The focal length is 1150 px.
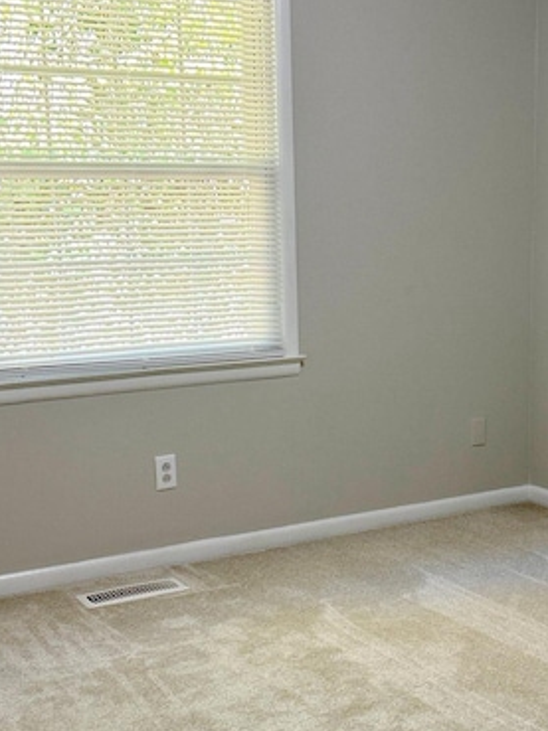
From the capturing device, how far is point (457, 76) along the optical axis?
4.60m

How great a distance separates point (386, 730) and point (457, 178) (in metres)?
2.49

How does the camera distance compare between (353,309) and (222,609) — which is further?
(353,309)

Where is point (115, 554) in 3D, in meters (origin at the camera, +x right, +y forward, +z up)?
(-0.56, 4.17, -0.67)

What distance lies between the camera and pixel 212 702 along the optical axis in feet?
10.2

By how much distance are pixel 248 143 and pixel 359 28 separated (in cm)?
65

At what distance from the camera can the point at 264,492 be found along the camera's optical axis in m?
4.42

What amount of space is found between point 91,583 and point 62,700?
0.94 metres

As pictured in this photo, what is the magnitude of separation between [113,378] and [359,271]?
3.49 ft

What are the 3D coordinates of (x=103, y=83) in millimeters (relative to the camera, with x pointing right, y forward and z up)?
(-558, 3940, 936)

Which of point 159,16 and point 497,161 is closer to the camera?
point 159,16

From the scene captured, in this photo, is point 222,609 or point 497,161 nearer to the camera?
point 222,609

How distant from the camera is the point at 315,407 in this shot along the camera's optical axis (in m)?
4.49

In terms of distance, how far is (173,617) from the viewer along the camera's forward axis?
374 centimetres

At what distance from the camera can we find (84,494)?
13.4ft

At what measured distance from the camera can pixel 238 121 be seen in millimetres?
4198

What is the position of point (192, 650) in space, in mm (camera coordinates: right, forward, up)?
(-238, 3460, -852)

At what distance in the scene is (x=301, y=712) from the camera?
3.01 meters

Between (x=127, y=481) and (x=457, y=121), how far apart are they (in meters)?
1.93

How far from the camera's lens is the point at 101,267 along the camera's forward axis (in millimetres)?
4029

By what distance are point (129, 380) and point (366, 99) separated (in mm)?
1411
